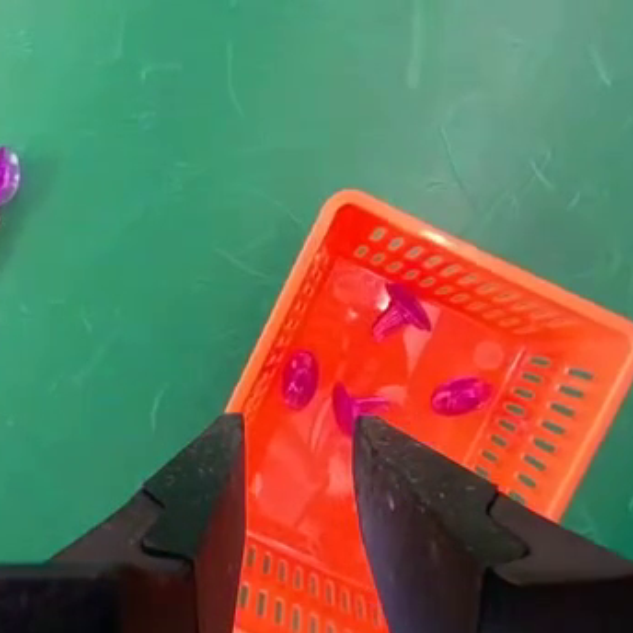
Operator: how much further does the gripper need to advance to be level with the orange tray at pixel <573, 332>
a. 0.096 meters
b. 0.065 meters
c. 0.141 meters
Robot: a
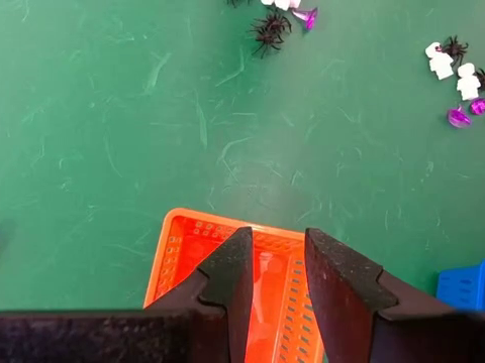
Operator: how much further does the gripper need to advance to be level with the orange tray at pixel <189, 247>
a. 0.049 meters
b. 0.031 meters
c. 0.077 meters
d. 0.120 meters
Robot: d
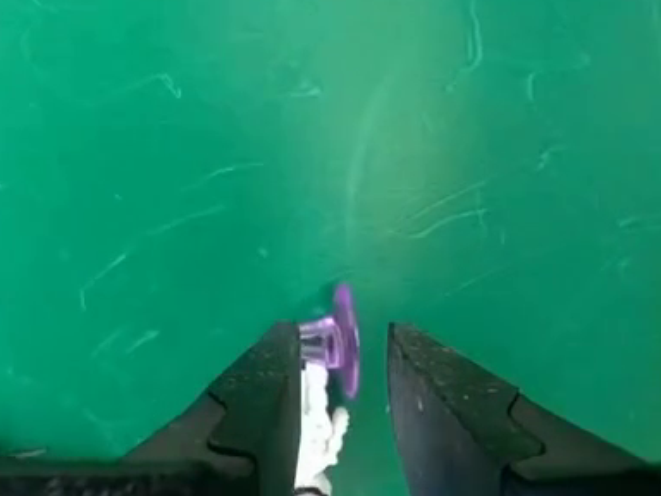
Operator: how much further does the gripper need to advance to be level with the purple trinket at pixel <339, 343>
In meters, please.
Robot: 0.013 meters
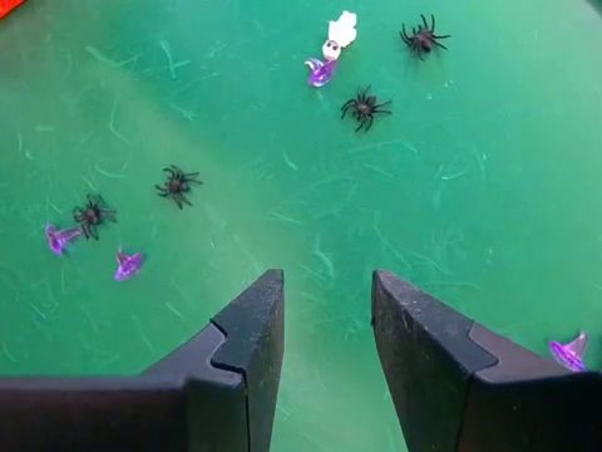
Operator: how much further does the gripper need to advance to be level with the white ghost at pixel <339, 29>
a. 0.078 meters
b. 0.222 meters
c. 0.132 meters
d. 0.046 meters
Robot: b
